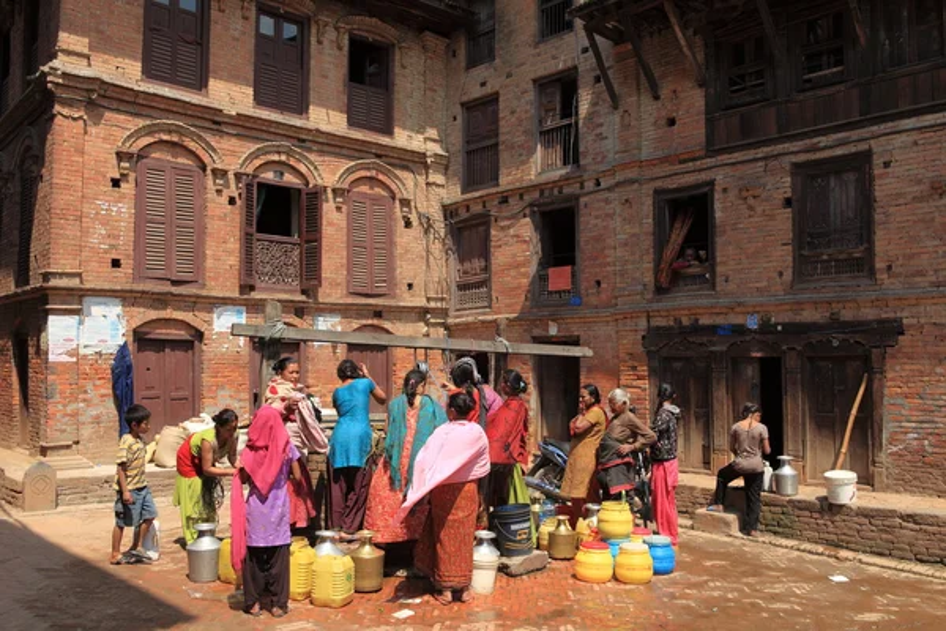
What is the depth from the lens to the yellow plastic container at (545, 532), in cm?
867.2
